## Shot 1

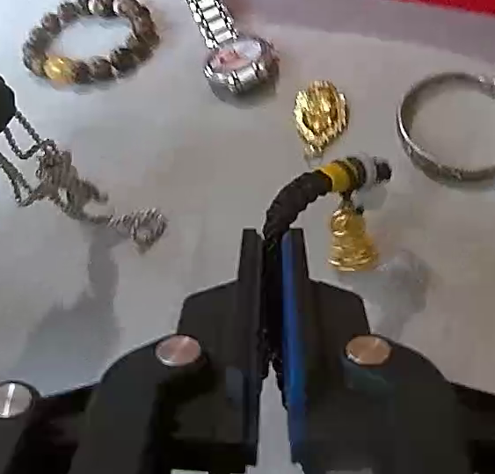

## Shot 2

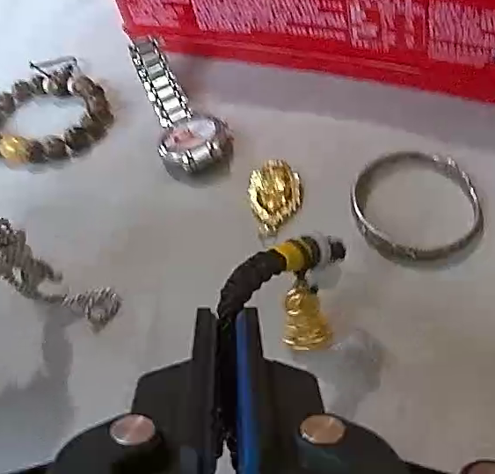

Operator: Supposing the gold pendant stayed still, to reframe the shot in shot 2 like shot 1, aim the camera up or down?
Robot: Down.
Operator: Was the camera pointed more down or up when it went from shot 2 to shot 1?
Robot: Down.
